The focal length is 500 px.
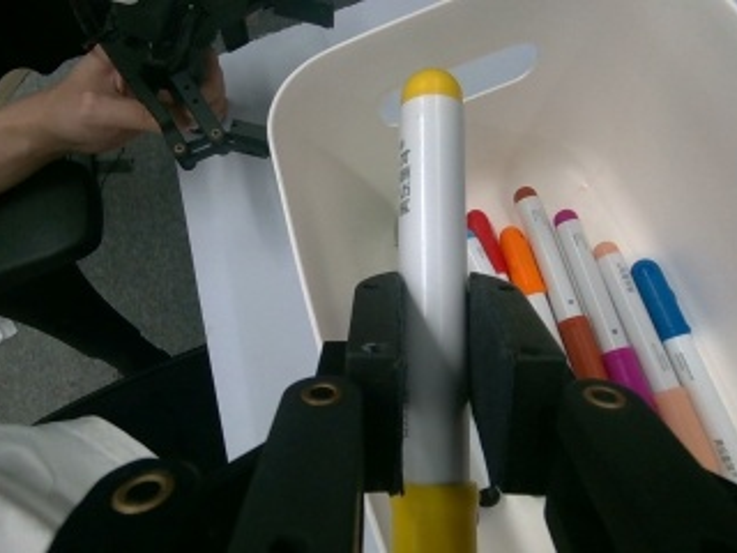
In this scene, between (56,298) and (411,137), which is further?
(56,298)

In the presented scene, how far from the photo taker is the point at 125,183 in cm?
128.5

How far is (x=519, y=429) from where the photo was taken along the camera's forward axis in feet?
0.238

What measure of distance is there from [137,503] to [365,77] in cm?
20.4

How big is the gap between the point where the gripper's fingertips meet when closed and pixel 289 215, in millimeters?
86

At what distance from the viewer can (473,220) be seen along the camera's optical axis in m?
0.304

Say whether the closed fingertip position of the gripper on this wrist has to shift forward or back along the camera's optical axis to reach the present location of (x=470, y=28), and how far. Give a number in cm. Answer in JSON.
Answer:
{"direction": "forward", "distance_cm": 10.5}

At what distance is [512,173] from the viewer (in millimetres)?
313

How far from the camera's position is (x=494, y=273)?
0.286 meters

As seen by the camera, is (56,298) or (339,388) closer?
(339,388)

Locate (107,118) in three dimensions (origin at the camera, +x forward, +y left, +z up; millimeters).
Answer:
(313, 161, 98)

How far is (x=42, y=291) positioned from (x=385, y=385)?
45.2 centimetres

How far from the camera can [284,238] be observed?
35.1cm

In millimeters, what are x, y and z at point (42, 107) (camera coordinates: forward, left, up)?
(330, 212, 110)

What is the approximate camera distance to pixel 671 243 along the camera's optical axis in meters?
0.270

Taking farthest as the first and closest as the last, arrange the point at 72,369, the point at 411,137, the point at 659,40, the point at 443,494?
the point at 72,369 → the point at 659,40 → the point at 411,137 → the point at 443,494

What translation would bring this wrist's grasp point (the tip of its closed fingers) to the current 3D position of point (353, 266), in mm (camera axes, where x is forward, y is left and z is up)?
(160, 20, 12)

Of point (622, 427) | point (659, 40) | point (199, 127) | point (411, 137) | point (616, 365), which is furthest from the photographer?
point (199, 127)

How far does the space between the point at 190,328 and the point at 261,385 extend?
853 mm

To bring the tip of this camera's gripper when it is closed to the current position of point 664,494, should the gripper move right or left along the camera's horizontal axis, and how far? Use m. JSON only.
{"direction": "right", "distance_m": 0.018}

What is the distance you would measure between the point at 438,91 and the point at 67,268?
0.423m

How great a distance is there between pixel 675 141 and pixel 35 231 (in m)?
0.404

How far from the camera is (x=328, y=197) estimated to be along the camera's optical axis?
25.0cm

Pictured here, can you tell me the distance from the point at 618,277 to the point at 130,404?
42.5 centimetres

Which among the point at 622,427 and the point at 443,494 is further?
the point at 443,494

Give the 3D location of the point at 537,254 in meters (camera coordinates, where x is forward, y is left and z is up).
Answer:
(0.289, -0.099, 0.013)

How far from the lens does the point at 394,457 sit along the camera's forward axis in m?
0.076
